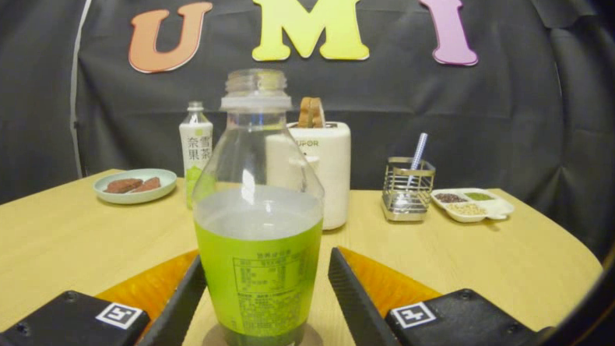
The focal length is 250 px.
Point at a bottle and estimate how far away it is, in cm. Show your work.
Pixel: (258, 190)
Edge pixels: (193, 215), (321, 215)
Apparent size = 321 − 193 = 128 px
Actual size ≈ 6.0 cm
Depth = focal length × actual size ÷ apparent size = 250 × 6.0 ÷ 128 = 11.7 cm
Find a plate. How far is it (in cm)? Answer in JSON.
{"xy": [144, 173], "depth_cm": 59.3}
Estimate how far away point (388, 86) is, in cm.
58.9
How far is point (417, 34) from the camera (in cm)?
53.7
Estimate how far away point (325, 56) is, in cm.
61.8
